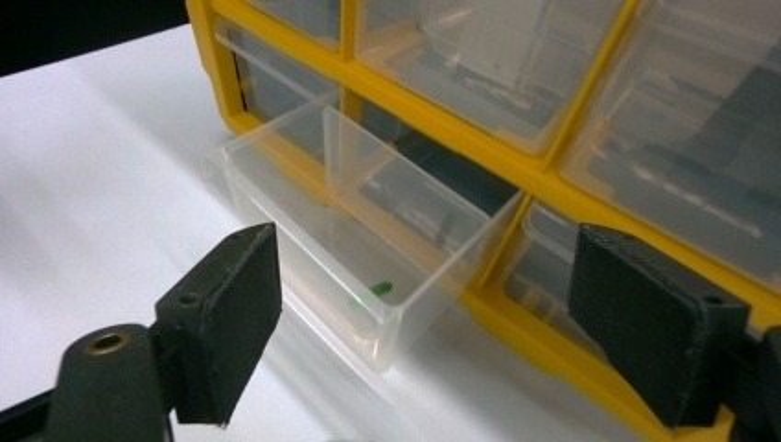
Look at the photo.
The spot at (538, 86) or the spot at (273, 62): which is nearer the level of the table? the spot at (273, 62)
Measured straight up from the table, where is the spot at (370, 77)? 11.7 cm
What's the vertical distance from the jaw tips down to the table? 14.3 cm
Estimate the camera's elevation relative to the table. 23.2 cm
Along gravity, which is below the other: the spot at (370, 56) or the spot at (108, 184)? the spot at (108, 184)
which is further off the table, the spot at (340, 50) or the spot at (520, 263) the spot at (340, 50)
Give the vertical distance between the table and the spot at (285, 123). 10.0 cm
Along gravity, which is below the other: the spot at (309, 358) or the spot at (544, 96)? the spot at (309, 358)
